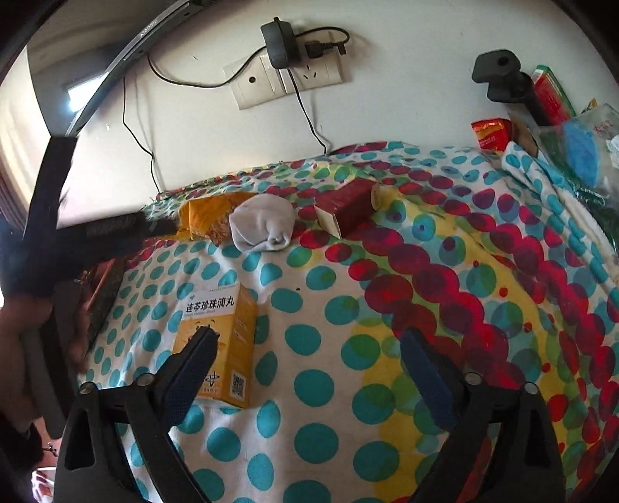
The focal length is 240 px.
Q1. Depth of the yellow packet located at (x=209, y=221) from the viewer? I need it in meters.
A1. 0.24 m.

Q2. Range to the yellow medicine box located at (x=224, y=337)? I need it in meters.
A2. 0.14 m.

Q3. I wonder if the dark red box located at (x=348, y=209) is further away from the camera than the red packet located at (x=491, y=134). Yes or no?
A3. No.

Q4. Not the pixel distance, the real one: how far is the white sock located at (x=263, y=224) from the yellow medicine box located at (x=224, y=337)? I need it in meters.
A4. 0.11 m.

Q5. the depth at the spot at (x=314, y=303)? I need it in meters.
A5. 0.17 m.

Q6. Check: the cloth located at (x=387, y=290) nearer than 0.4 m to camera? Yes or no?
A6. Yes.

